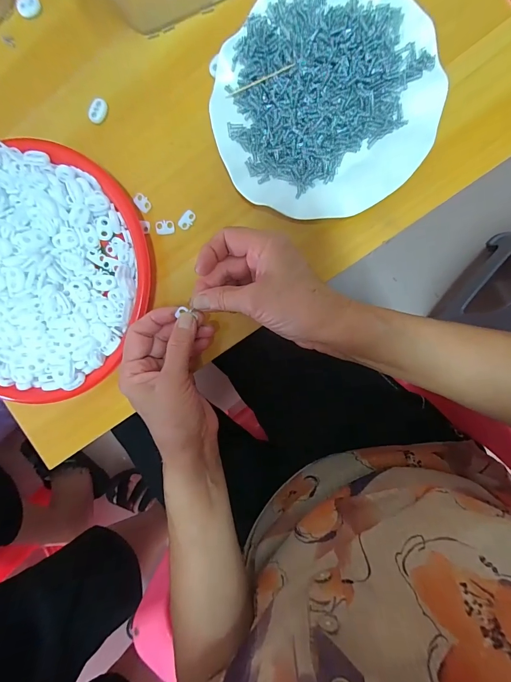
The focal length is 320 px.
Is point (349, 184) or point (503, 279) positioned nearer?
point (349, 184)

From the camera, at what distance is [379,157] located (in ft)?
0.903

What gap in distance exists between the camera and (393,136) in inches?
10.71

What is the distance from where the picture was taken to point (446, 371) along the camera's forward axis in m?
0.236

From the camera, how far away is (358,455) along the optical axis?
359 mm

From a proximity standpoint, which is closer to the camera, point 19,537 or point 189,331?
point 189,331

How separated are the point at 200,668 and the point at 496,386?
1.071 feet

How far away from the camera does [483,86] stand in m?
0.274

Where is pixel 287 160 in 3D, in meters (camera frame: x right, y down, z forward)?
(0.027, -0.157, 0.280)

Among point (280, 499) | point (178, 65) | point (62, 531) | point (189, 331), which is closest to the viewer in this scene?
point (189, 331)

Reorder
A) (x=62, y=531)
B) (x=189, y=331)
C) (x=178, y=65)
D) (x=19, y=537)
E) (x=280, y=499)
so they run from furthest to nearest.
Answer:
(x=62, y=531) → (x=19, y=537) → (x=280, y=499) → (x=178, y=65) → (x=189, y=331)

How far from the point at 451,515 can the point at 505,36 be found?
1.223ft

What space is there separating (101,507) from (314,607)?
2.583 ft

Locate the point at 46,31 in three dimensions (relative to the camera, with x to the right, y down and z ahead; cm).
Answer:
(-19.7, -29.2, 30.4)

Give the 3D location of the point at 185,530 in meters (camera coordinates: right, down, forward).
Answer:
(-0.058, 0.158, 0.268)

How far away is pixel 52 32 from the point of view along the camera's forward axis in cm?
30.5

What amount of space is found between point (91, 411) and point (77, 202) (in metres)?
0.207

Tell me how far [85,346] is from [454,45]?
0.413 meters

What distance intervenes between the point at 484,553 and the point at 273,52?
38.3cm

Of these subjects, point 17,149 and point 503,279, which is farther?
point 503,279

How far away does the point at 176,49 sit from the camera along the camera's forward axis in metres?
0.292

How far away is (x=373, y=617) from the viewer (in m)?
0.206

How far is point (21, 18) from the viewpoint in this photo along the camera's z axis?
302 mm
